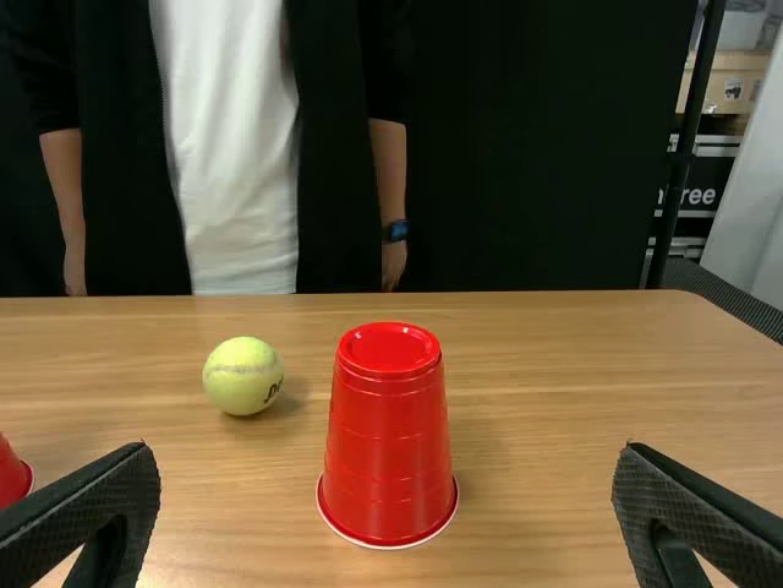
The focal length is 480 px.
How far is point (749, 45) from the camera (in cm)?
192.1
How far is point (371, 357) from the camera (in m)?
0.271
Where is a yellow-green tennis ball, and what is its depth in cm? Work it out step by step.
Position in the image: (242, 370)
Edge pixels: (202, 376), (283, 376)
Span in the image = 283 - 202 = 81 px
Physical span: about 6.3 cm
Distance = focal length * physical span / span in the image = 480 * 6.3 / 81 = 37.3 cm
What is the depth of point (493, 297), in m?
0.633
